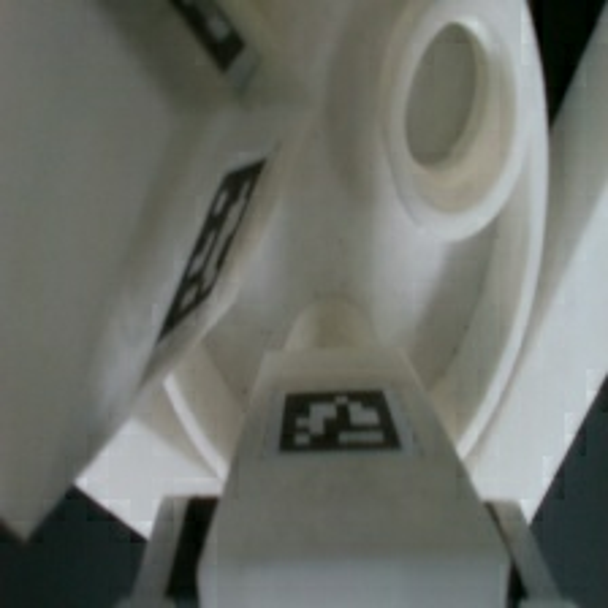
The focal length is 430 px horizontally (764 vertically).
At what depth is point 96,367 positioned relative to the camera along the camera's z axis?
50mm

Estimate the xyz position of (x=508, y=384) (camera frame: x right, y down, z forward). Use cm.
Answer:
(5.3, 1.3, 11.3)

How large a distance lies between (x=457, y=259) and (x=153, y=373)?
0.090 meters

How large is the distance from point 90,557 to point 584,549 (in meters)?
0.186

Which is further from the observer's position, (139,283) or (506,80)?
(506,80)

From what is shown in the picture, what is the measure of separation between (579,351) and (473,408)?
2.7cm

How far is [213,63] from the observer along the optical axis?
0.057 meters

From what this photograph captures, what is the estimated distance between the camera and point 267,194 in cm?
9.5

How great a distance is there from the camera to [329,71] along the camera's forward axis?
0.116 meters

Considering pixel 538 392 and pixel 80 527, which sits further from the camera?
pixel 80 527

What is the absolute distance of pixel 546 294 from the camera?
109 millimetres

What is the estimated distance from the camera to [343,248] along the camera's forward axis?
0.127 metres

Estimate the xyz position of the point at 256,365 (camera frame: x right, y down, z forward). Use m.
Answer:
(-0.016, 0.012, 0.136)

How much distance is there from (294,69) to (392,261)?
0.139ft

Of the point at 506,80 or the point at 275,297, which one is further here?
the point at 275,297

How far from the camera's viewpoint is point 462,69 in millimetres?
116

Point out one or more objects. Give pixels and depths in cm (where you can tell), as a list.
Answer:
- round white seat disc [503,259]: 11.7 cm
- open socket [449,109]: 11.8 cm
- white stool leg [340,435]

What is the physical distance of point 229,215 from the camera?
0.240ft
